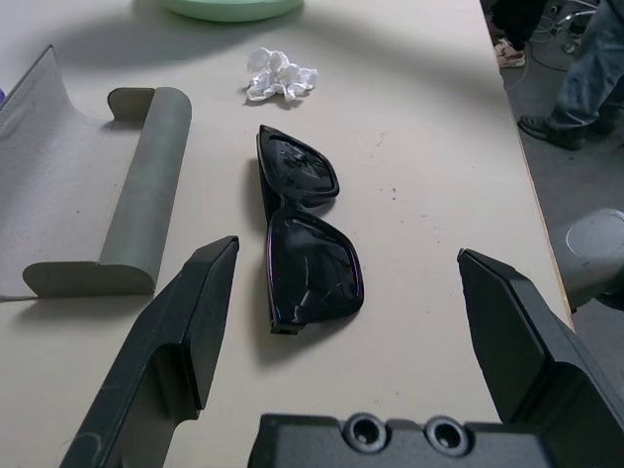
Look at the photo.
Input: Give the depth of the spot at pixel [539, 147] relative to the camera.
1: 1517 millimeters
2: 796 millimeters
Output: 1
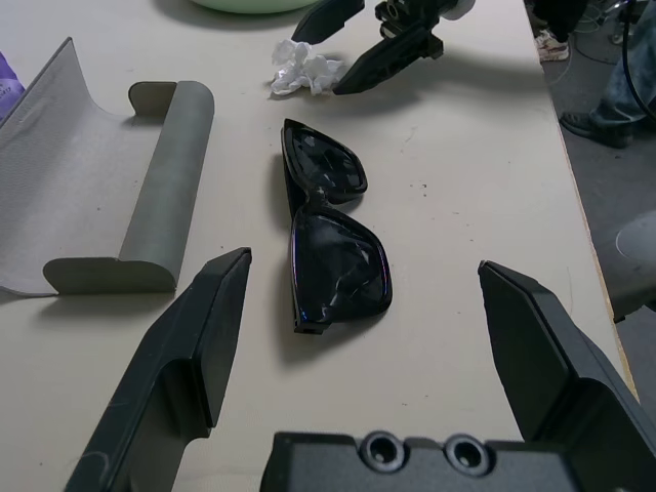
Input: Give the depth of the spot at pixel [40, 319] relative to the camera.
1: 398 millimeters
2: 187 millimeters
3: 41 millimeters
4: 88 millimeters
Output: 2
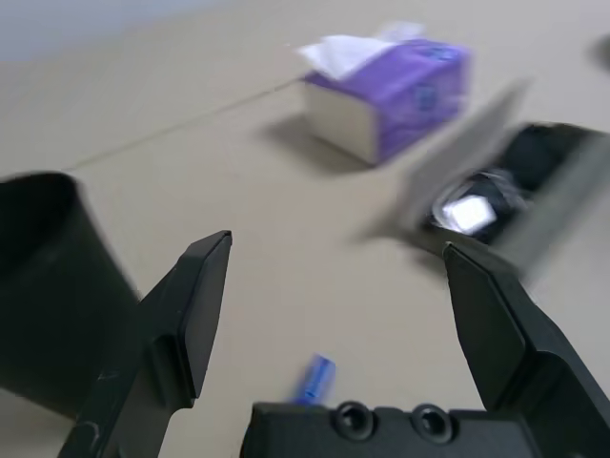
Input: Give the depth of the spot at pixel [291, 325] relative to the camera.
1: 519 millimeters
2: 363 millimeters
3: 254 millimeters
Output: 3
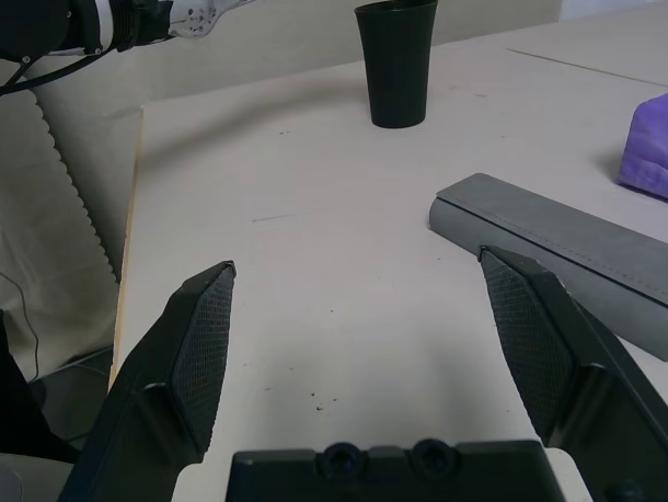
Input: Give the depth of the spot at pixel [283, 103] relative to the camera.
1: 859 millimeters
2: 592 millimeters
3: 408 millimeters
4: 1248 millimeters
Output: 2
